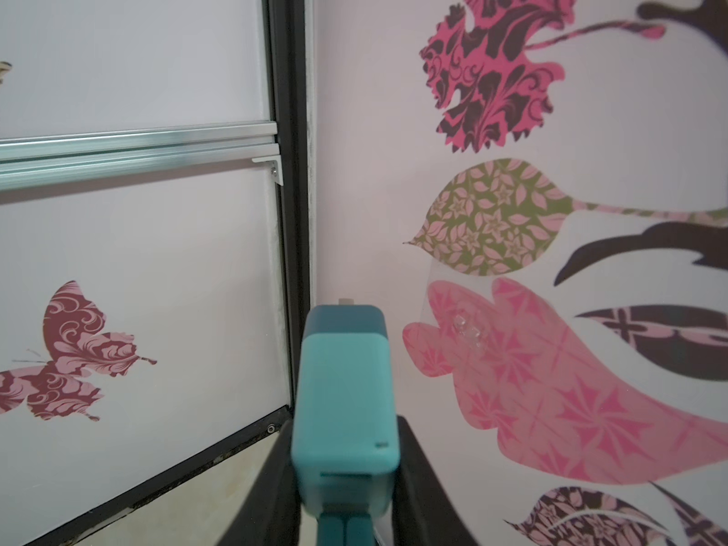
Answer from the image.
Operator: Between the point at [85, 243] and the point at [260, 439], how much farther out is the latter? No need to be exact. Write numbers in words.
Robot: Twenty-two centimetres.
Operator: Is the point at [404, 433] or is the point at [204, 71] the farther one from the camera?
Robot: The point at [204, 71].
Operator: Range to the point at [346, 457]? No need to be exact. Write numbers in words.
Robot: Seven centimetres.
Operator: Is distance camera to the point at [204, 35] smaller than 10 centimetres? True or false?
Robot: False.
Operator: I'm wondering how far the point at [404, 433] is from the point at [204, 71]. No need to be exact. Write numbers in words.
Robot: Thirty-two centimetres.
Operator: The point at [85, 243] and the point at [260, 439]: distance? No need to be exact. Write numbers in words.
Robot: Thirty-seven centimetres.
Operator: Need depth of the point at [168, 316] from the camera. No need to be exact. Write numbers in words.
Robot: Thirty-seven centimetres.
